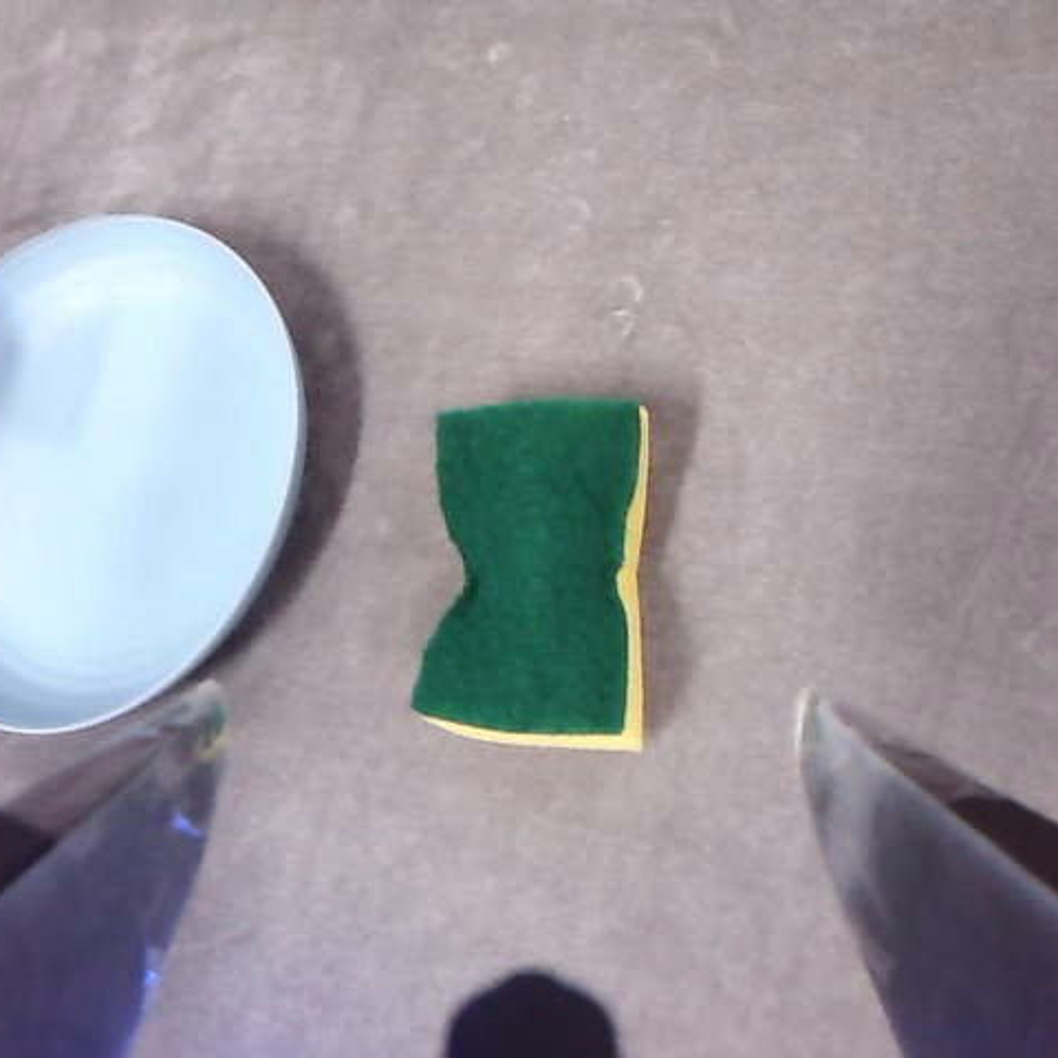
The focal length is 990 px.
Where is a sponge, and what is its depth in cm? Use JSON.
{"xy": [534, 649], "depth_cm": 28.5}
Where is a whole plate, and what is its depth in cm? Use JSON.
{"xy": [80, 527], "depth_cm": 39.8}
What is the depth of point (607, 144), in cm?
35.7
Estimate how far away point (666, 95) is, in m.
0.352
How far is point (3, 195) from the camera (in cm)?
48.1
